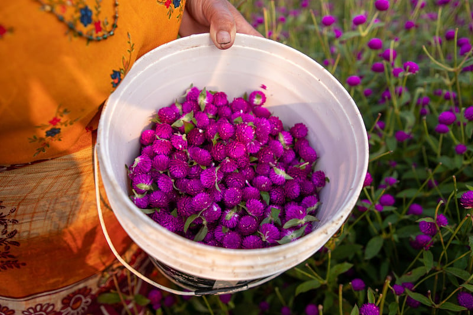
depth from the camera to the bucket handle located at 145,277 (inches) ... 20
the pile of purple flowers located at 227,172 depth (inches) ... 22
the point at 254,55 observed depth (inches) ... 23
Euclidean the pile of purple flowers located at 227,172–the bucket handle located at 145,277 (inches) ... 6
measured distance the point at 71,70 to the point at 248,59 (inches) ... 10
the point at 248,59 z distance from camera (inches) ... 23
